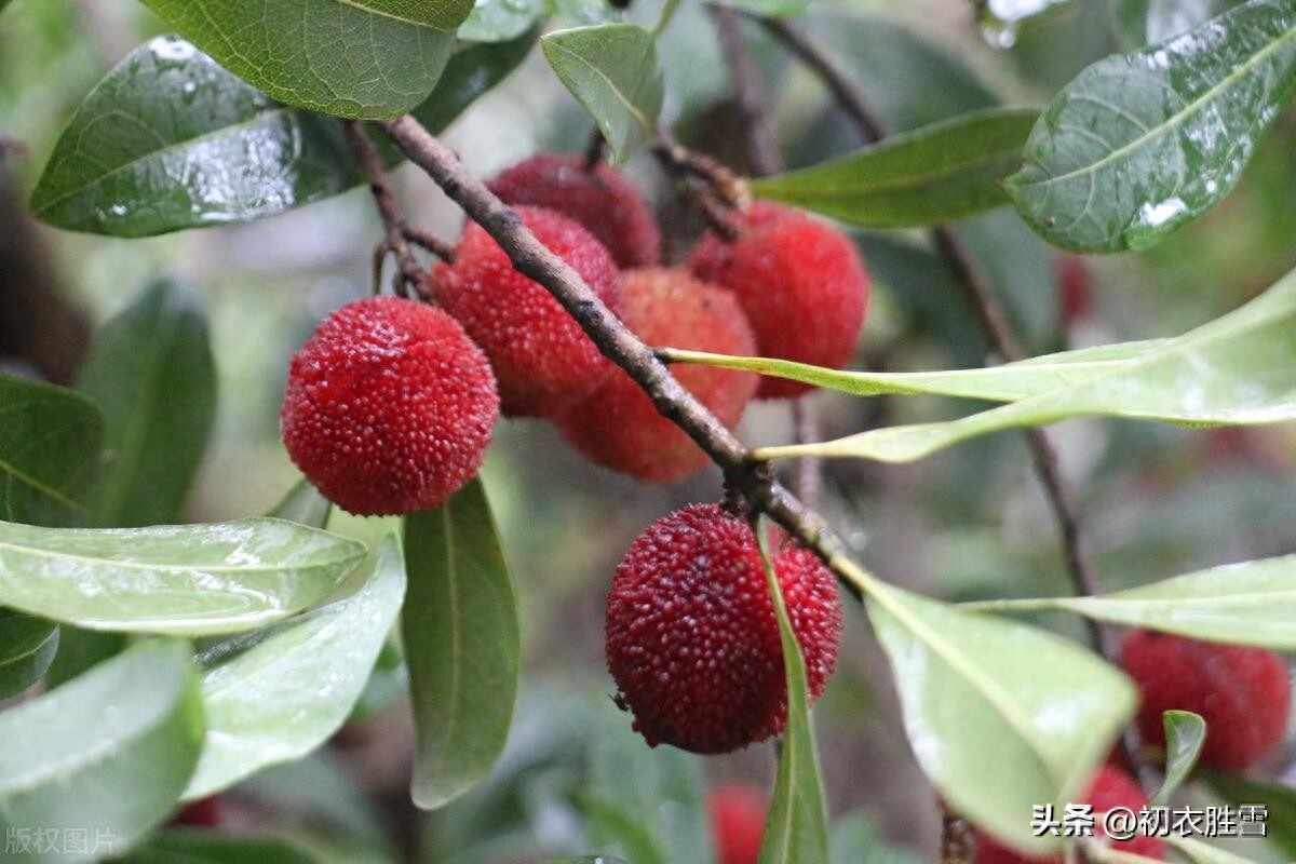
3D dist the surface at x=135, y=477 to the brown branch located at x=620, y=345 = 0.108 metres.
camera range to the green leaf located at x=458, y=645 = 0.227 metres.
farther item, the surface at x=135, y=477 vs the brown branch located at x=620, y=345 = The surface at x=135, y=477.
